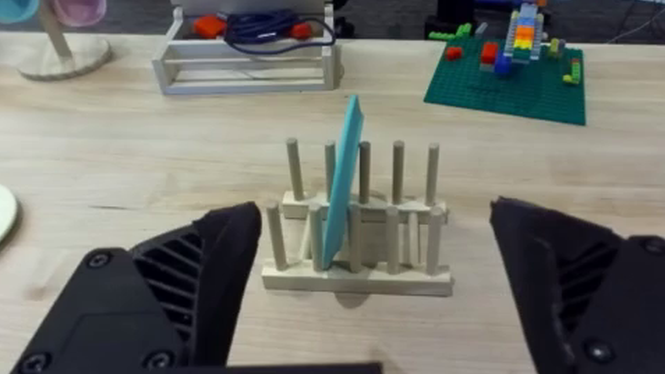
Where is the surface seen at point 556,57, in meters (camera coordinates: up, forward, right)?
(0.150, 0.569, 0.260)

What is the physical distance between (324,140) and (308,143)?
0.015m

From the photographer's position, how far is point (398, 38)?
2.125 meters

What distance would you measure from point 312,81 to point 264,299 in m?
0.274

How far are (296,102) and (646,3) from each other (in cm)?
256.1

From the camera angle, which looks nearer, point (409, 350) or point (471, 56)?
point (409, 350)

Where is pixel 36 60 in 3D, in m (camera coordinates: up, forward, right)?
(0.147, 0.615, -0.341)

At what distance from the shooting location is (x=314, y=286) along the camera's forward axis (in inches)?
13.75

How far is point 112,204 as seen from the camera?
1.416ft

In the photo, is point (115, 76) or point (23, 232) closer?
point (23, 232)

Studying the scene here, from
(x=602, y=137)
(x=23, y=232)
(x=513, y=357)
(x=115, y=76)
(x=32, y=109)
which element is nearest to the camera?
(x=513, y=357)

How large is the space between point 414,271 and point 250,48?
0.322 m

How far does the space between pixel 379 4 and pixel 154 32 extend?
3.474 feet

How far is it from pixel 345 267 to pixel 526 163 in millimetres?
200

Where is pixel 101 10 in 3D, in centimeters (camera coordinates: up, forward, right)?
(21.1, 62.4, -27.4)

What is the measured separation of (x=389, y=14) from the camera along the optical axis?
2.334m

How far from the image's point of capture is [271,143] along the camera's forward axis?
483mm

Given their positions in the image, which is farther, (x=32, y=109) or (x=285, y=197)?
(x=32, y=109)

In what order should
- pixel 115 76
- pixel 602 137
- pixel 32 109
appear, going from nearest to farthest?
pixel 602 137, pixel 32 109, pixel 115 76

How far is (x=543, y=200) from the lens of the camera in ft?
1.325

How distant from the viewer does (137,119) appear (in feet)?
1.726

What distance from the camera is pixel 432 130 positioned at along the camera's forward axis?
0.485 m

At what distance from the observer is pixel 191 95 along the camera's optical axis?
0.555 metres
